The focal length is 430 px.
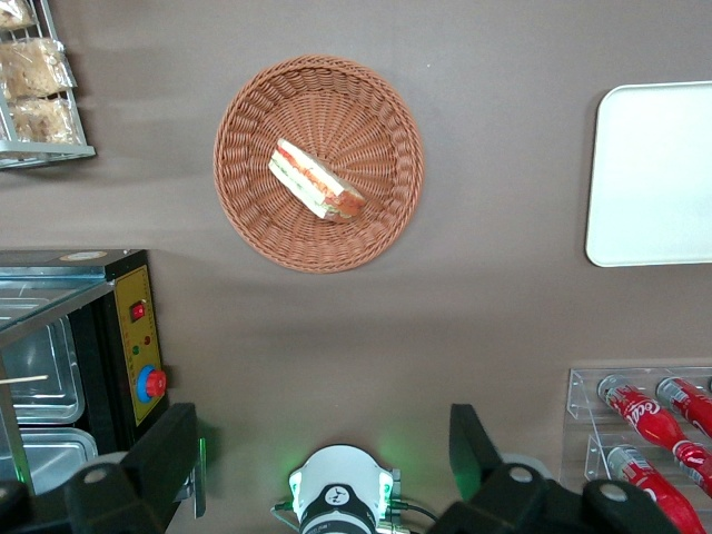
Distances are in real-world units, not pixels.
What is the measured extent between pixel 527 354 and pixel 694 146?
39.6 centimetres

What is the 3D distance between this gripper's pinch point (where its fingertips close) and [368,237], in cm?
49.3

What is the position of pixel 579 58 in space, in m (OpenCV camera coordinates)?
(0.311, -0.303, 0.606)

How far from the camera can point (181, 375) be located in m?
0.744

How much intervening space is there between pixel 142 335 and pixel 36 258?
187mm

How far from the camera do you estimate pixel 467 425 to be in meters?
0.128

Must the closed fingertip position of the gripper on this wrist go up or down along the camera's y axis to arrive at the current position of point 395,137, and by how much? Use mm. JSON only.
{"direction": "up", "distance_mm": 244}

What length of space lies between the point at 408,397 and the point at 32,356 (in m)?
0.567

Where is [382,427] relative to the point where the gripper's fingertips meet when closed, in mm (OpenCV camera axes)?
(53, 222, 599)

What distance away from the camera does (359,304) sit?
2.314 ft

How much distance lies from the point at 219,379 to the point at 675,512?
0.703 metres

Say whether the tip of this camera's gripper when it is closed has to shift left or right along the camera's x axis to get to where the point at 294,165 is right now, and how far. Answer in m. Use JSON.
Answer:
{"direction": "left", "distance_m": 0.076}

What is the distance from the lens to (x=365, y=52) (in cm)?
60.9

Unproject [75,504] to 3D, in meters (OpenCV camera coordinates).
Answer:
(-0.062, 0.051, 0.094)

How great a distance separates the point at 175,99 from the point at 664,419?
871 millimetres

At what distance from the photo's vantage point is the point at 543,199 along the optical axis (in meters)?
0.657

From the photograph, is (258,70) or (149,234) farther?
(149,234)

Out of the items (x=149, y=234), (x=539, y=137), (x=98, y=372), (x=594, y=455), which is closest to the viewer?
(x=98, y=372)

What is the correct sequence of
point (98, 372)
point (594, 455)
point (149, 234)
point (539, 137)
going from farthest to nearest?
point (594, 455), point (149, 234), point (539, 137), point (98, 372)

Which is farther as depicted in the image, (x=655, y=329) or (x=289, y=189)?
(x=655, y=329)

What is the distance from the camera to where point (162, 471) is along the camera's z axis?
122mm

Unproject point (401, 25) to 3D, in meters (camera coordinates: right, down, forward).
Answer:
(0.059, -0.346, 0.599)

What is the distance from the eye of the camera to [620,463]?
2.264ft

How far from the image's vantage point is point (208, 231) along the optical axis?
0.678 meters

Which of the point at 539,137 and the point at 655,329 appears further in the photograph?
the point at 655,329

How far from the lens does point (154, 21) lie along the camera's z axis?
1.980 feet

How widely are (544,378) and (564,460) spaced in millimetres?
170
